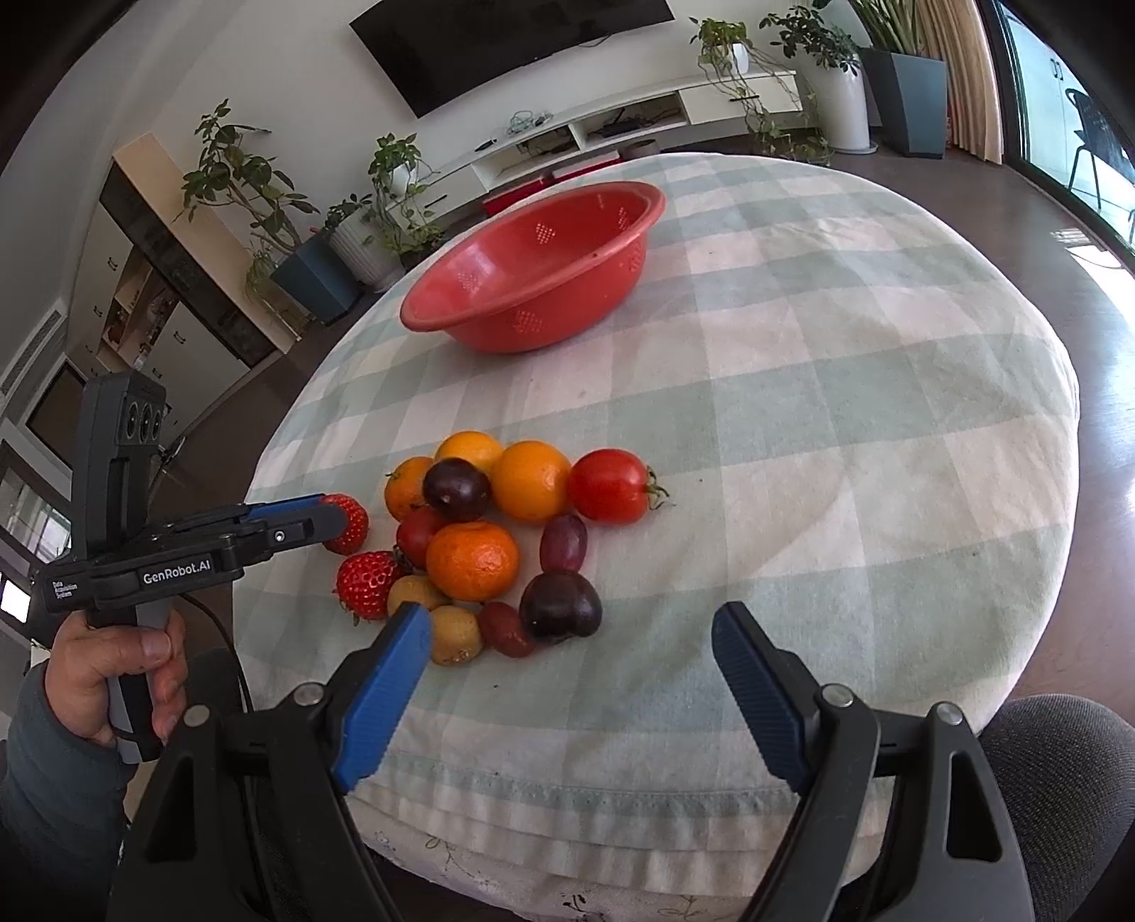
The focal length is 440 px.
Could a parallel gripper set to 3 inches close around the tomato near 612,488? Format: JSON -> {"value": true}
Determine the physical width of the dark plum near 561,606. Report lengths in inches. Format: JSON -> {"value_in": 1.1}
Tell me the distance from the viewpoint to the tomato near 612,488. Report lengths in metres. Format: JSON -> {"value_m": 0.165}
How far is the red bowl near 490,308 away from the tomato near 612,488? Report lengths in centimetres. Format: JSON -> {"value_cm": 11.4}
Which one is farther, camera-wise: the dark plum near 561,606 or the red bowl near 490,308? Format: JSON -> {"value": "red bowl"}
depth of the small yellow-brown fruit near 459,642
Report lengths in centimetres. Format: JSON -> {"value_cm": 16.2}
